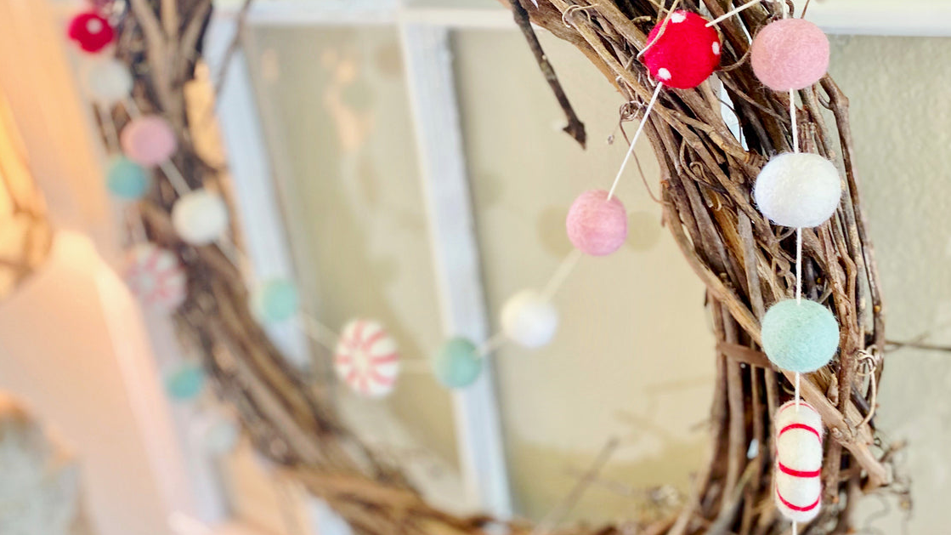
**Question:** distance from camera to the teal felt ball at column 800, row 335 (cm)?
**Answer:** 38.6

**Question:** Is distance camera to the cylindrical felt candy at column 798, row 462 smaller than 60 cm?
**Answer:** yes

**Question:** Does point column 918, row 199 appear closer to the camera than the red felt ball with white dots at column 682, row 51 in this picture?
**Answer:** no

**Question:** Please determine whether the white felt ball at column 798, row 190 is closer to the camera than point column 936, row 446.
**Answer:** yes

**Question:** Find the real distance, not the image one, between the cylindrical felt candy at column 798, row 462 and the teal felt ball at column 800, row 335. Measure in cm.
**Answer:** 4.6

